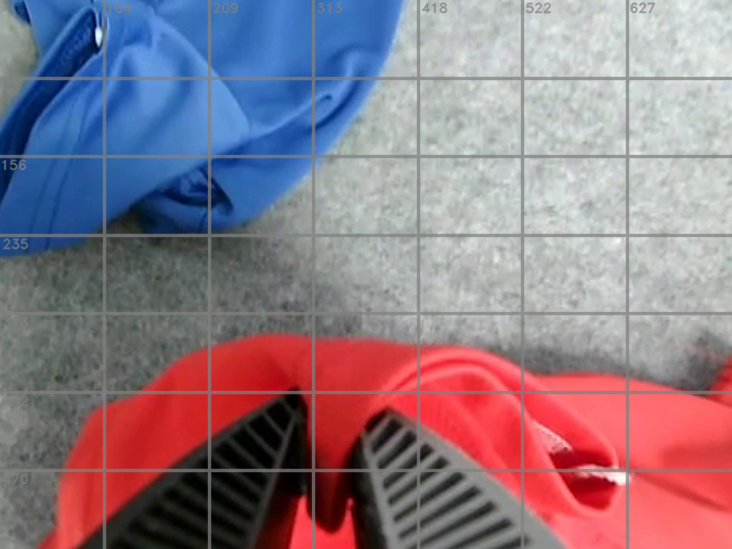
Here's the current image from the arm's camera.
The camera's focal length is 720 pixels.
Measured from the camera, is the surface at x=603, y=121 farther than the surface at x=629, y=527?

Yep.

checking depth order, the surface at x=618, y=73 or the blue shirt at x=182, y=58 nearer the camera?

Going with the blue shirt at x=182, y=58.

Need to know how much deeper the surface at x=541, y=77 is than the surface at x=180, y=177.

My estimate is 57 mm.

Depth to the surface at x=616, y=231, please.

Roughly 304 mm from the viewpoint.

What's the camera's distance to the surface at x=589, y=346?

Estimated at 287 mm.

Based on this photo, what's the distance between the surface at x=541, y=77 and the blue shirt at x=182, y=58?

roughly 153 mm

